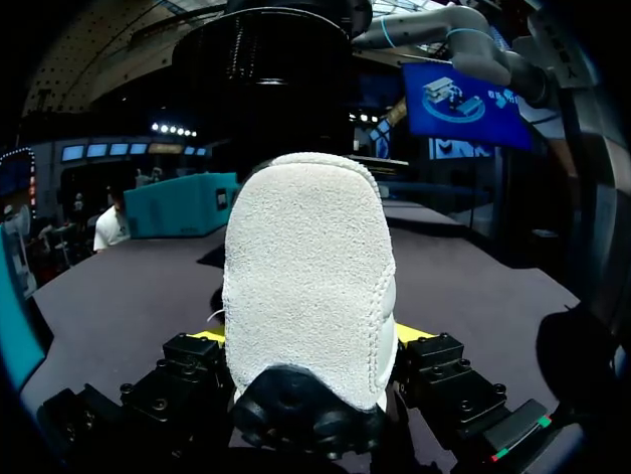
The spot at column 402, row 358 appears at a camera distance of 3.0 inches.
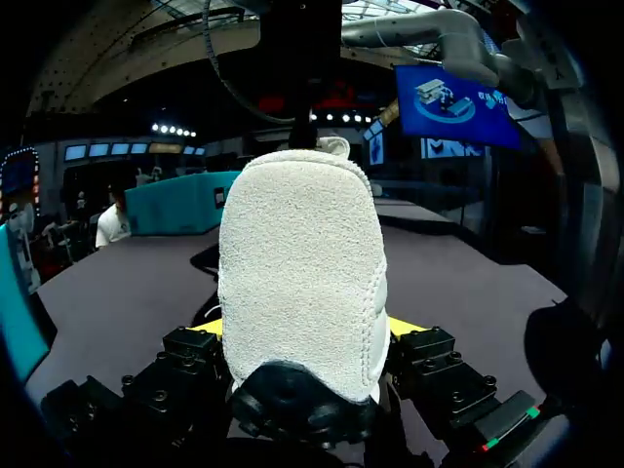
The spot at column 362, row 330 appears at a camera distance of 2.5 inches.
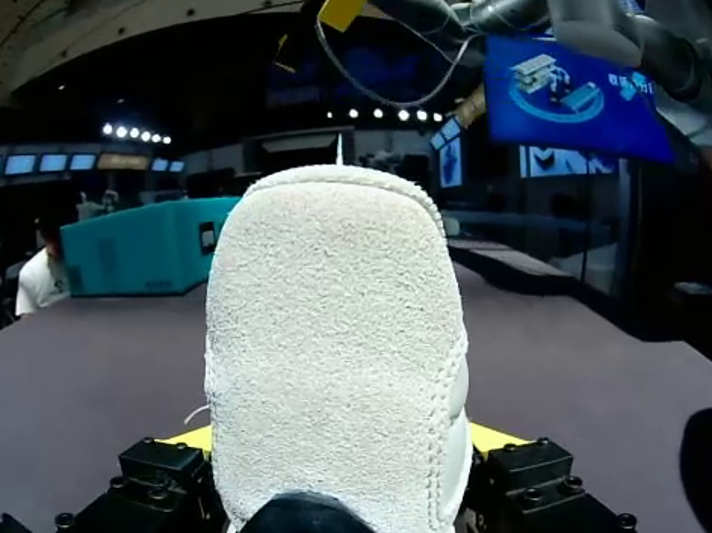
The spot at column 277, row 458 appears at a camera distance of 2.3 inches.
